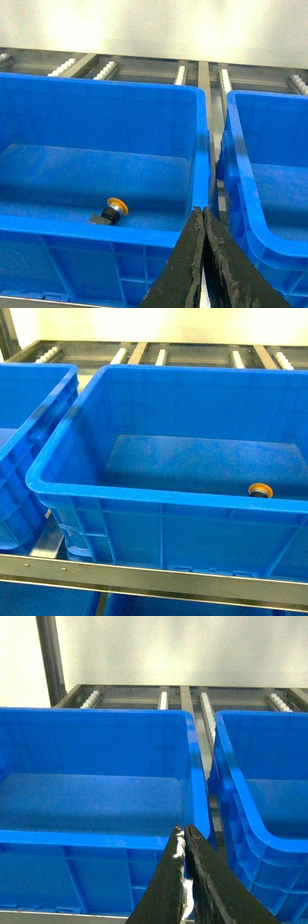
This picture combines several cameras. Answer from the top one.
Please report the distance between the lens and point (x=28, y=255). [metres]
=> 0.268m
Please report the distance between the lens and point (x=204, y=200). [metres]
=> 0.247m
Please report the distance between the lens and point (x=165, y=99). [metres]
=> 0.477m
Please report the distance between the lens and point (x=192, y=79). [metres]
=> 1.011m
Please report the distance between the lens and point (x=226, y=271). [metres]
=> 0.067m
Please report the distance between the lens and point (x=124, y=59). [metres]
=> 1.098m
